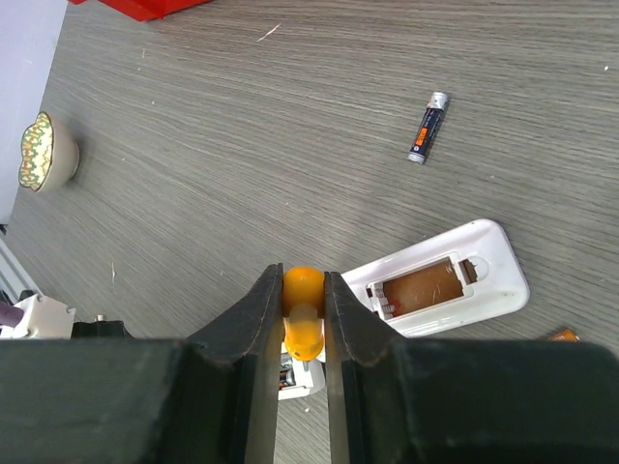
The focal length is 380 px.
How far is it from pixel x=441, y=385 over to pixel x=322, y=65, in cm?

The 3D distance between pixel x=441, y=385 and pixel x=322, y=65 comes to 28.0 centimetres.

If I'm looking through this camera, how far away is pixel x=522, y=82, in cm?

The photo places pixel x=522, y=82 at a depth of 20.2 centimetres.

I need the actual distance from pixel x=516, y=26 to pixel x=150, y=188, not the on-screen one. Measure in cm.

The direct distance between pixel x=516, y=26 and pixel x=150, y=188 works out to 33.5 centimetres.

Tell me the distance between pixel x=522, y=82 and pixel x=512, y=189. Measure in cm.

The distance separating pixel x=522, y=82 and pixel x=512, y=189 is roughly 5.9 centimetres.

